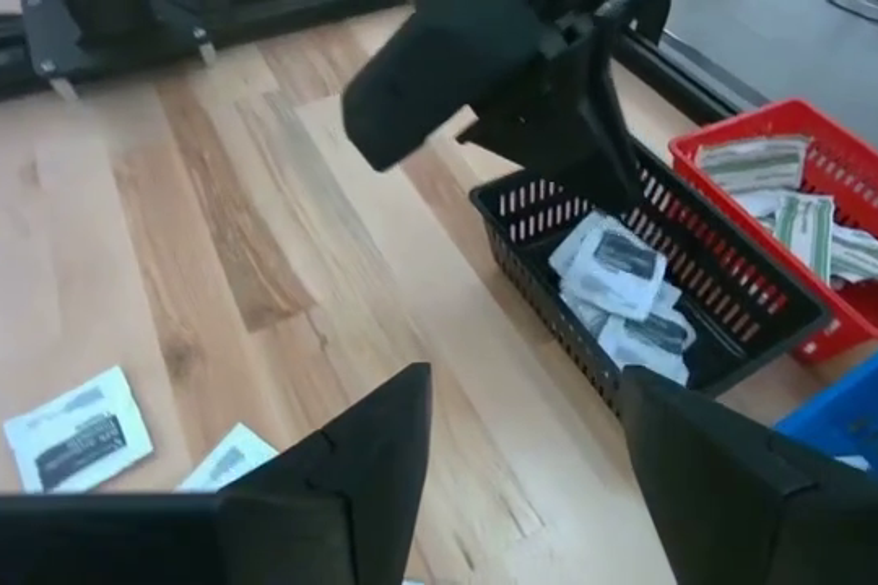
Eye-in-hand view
Which is the shorter reach from the fingertips, the white packet @ (77, 439) or the black bin @ (753, 311)? Answer in JSON.
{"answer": "black bin"}
